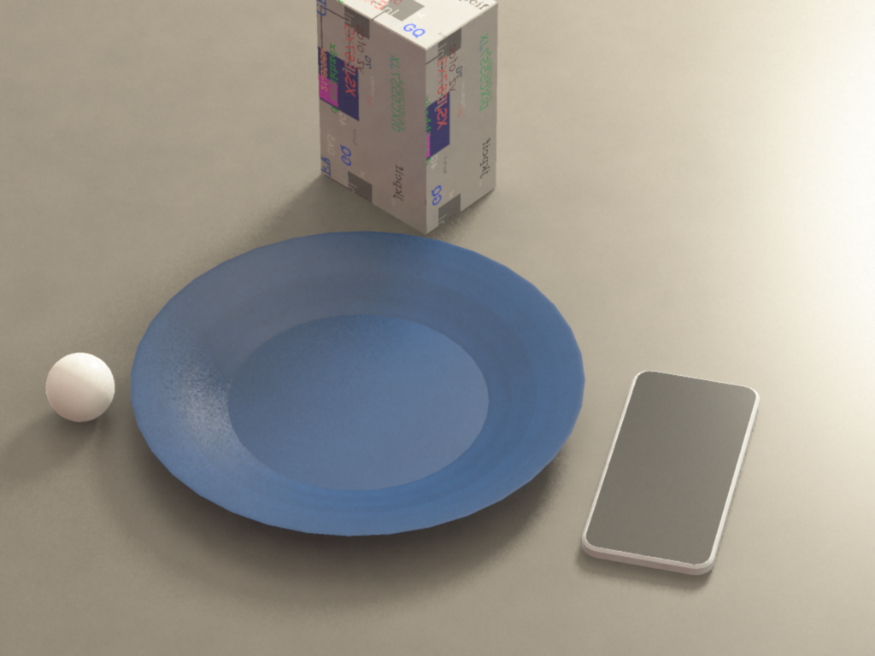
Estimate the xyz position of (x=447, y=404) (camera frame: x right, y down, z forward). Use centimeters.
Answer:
(0.6, 4.5, 226.2)

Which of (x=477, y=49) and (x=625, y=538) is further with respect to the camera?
(x=477, y=49)

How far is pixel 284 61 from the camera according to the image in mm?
2517

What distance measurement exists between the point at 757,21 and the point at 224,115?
1.184 ft

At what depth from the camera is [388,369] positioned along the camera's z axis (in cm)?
228.5

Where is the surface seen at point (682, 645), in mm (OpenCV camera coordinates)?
(134, 174, 2121)

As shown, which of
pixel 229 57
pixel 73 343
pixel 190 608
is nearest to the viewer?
pixel 190 608

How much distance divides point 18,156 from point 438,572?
1.498 ft

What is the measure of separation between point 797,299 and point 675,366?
9.8 centimetres

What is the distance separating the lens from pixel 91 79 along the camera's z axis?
8.209 feet

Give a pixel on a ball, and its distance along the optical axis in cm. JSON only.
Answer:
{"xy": [79, 387], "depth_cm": 223.0}

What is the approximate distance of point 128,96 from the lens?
8.164ft

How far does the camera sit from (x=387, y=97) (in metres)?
2.339

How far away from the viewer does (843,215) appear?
7.866 ft

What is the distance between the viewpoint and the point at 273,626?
6.994 feet

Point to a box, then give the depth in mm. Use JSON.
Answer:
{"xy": [409, 103], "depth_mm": 2326}

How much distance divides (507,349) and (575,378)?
56 mm

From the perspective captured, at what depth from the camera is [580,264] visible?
2363 mm

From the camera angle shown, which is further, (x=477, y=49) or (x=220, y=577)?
(x=477, y=49)
